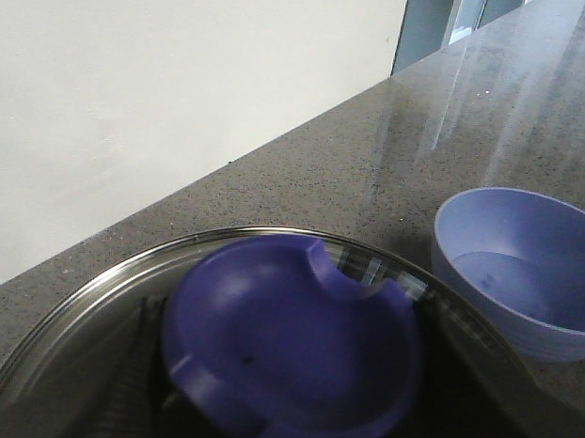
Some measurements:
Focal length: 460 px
The point at (123, 107) from the point at (414, 414), distance (cm)?
32.9 centimeters.
Can you tell how far the point at (345, 239) is from the camera (cm)?
20.5 centimeters.
If you stretched a string from the point at (208, 338) straight to the point at (345, 239), how long would it be (cm)?
10.6 centimeters.
What's the z-distance of the point at (101, 149) from the camera (cm)?
36.2 centimeters.
How far off is the point at (71, 55) from the point at (101, 149) (cm)?
7.6 centimeters.
how far away is the point at (123, 107) from the camera in this shot
Use cm.
36.1 centimeters.
